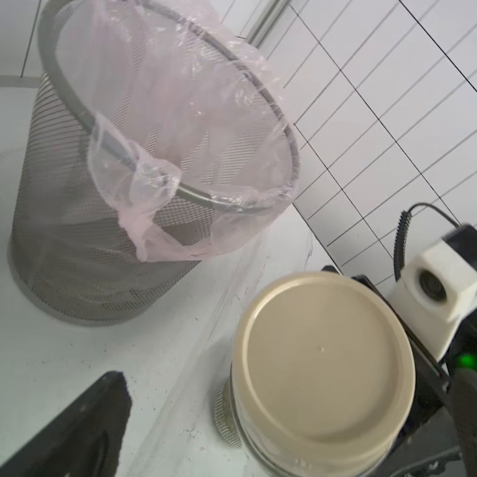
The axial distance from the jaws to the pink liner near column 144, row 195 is 4.8 in.
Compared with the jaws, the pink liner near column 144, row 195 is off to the left.
